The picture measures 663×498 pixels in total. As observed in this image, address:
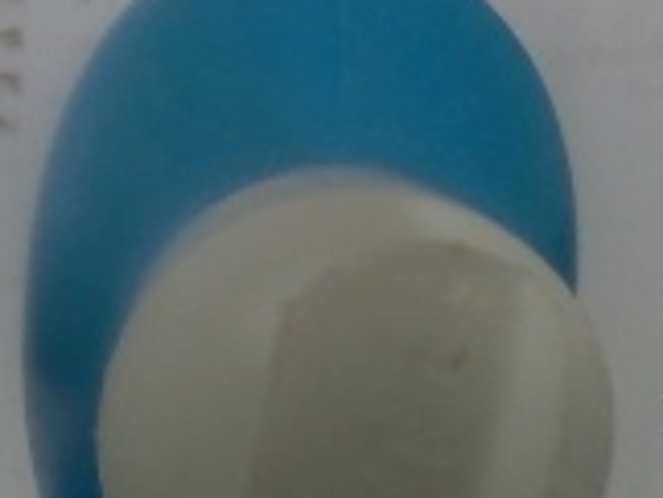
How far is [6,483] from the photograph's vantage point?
0.255 m

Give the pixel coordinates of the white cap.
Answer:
(356, 425)

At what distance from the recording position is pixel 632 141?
26.4 centimetres

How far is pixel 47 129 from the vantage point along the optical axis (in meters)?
0.235

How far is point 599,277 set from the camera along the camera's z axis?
27.1 centimetres

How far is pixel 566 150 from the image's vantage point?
0.260 metres

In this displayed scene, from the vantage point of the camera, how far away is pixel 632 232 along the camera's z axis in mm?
270

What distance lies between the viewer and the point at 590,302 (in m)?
0.273

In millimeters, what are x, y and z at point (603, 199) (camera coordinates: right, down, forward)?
(76, -15, 266)

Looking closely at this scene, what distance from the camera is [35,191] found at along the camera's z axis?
0.237 metres
